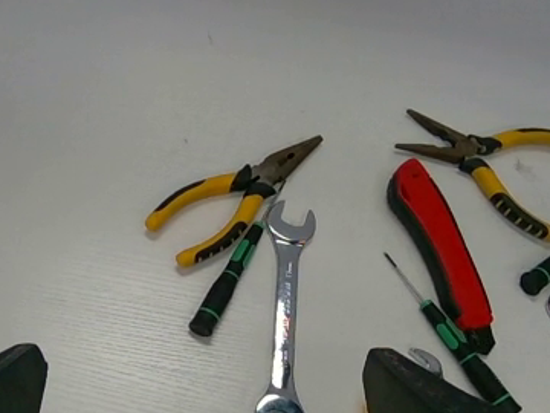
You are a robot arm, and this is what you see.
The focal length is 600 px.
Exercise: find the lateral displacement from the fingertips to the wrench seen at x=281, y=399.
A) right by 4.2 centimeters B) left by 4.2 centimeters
A)

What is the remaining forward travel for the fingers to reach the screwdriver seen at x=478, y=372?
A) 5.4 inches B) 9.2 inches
A)

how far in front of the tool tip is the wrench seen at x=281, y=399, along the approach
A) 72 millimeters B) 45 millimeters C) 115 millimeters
C)

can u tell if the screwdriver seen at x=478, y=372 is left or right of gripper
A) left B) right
B)

